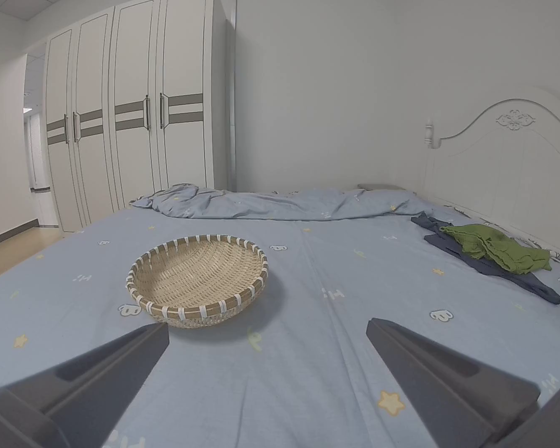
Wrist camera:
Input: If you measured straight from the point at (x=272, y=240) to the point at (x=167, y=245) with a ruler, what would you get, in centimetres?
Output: 34 centimetres
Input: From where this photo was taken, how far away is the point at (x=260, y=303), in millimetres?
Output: 406 millimetres
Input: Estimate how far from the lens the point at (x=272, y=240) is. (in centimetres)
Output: 70 centimetres
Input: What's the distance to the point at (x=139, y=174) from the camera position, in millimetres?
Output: 1334 millimetres
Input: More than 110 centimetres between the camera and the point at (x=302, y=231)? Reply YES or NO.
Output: NO
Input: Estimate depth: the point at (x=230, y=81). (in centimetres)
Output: 158 centimetres
